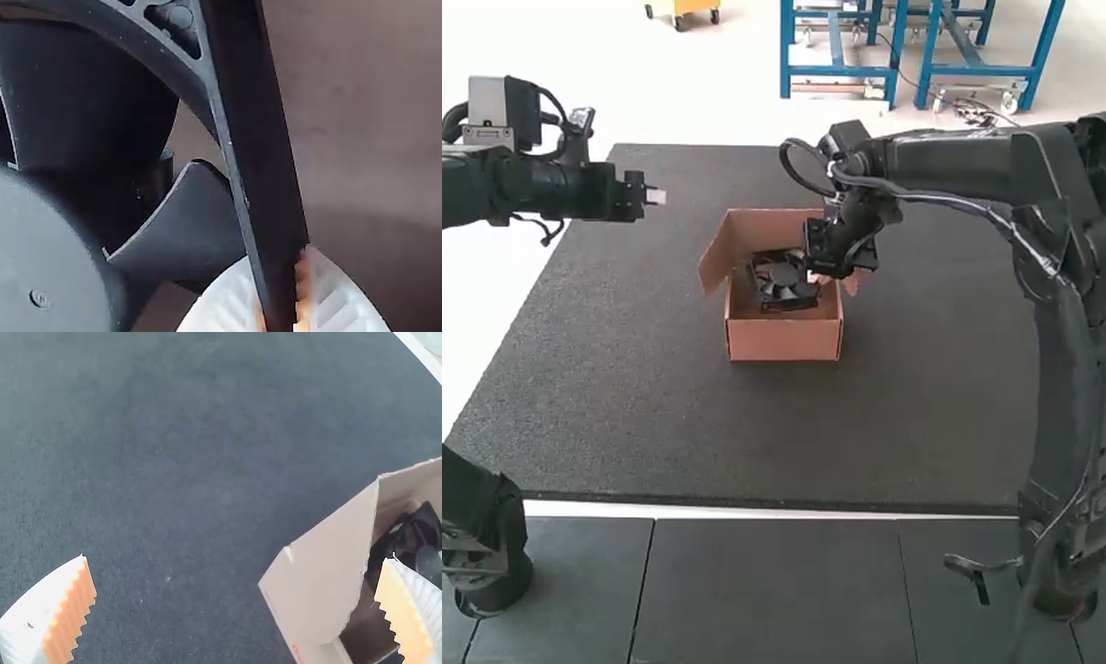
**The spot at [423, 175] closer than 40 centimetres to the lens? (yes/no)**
Yes

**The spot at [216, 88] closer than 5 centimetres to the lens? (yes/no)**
No

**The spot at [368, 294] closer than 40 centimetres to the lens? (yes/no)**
Yes

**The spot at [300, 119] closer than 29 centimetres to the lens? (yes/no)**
Yes

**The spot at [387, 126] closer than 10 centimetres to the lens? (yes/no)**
No

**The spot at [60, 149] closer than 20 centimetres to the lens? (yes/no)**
Yes

